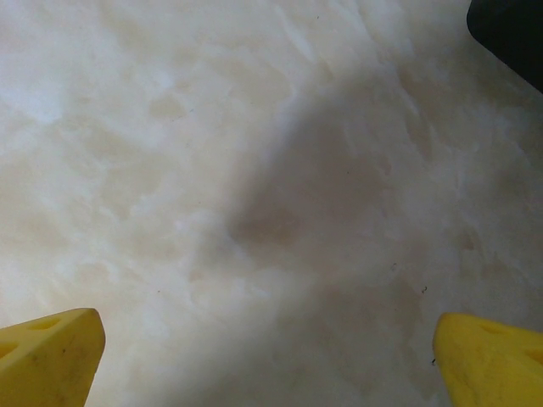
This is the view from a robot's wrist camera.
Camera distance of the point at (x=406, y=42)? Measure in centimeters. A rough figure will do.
Estimated at 18 centimeters.
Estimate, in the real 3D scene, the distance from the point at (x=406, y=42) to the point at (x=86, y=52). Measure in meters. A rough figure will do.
Around 0.16 meters, point to point.
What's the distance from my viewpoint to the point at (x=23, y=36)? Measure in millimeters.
The camera is 121 millimeters from the point at (x=23, y=36).
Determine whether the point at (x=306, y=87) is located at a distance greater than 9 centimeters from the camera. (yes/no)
yes
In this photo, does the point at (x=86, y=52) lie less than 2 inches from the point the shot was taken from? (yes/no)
no
